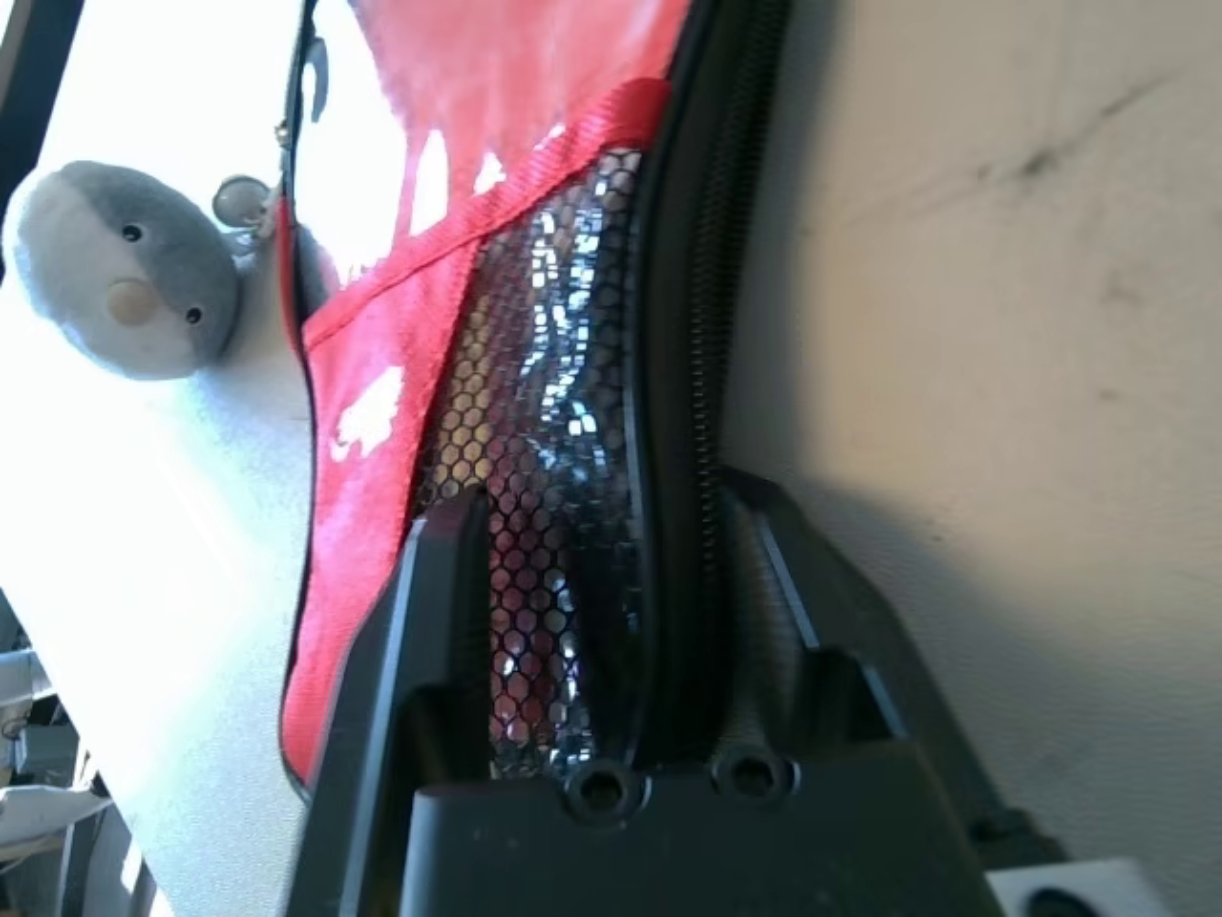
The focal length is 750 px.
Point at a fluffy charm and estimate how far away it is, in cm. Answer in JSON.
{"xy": [125, 268], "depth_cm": 22.3}
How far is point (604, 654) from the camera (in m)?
0.118
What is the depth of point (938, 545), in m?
0.108
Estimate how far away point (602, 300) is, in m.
0.124
